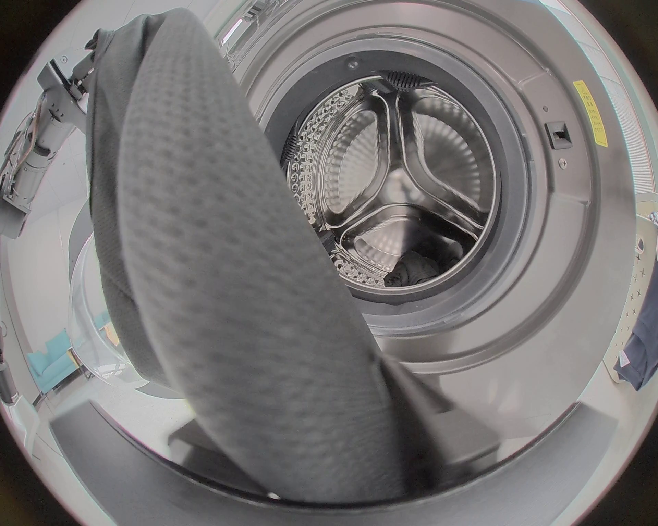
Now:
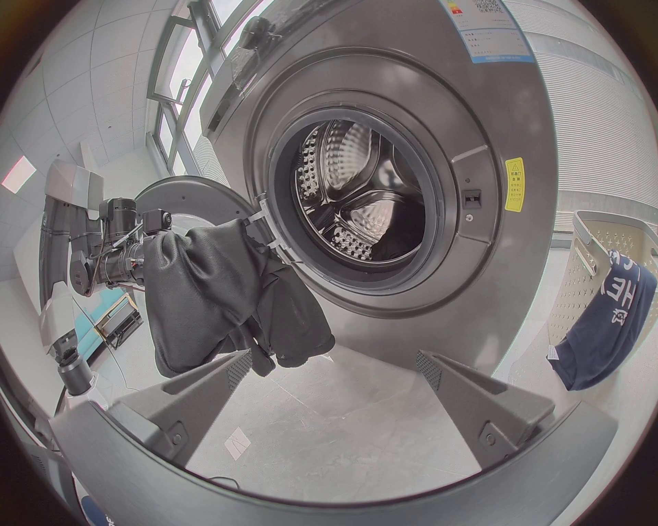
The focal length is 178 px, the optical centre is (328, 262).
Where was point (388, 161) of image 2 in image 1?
[399, 171]
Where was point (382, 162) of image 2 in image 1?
[391, 174]
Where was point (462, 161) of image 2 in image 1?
[531, 85]
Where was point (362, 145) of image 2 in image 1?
[367, 158]
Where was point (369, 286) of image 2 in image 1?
[406, 321]
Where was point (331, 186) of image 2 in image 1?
[330, 210]
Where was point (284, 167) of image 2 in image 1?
[274, 150]
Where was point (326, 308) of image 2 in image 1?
hidden
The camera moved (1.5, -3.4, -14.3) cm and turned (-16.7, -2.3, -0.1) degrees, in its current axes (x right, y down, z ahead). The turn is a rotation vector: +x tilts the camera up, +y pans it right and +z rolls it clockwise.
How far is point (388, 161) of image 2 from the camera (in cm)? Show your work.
Match in image 1: (399, 171)
Lens distortion: too large to triangulate
Depth by eye ≈ 42.2 cm
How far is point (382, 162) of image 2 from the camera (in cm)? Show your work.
Match in image 1: (391, 174)
Lens distortion: too large to triangulate
Depth by eye ≈ 43.2 cm
